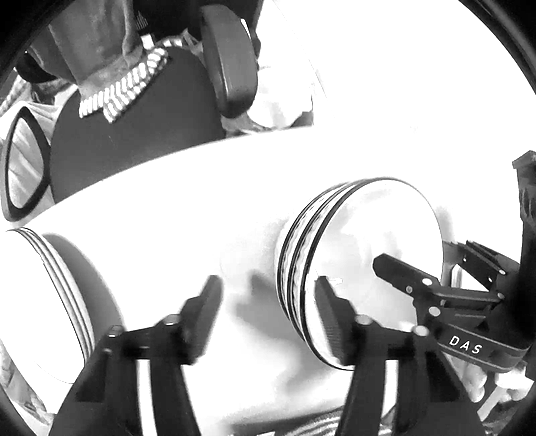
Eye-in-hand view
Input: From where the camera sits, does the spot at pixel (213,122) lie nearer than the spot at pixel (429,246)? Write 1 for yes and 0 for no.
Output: 0
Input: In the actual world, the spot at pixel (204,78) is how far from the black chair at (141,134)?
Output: 17.9 cm.
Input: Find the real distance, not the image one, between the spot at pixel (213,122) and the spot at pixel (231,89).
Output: 16.0 cm.
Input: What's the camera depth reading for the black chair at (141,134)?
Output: 33.9 cm.
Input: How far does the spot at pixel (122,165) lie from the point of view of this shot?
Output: 33.9 cm.
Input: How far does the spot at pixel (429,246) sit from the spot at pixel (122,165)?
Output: 49.1 cm.
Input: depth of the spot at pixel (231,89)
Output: 22.0 cm.
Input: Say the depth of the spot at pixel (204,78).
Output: 34.6 cm.
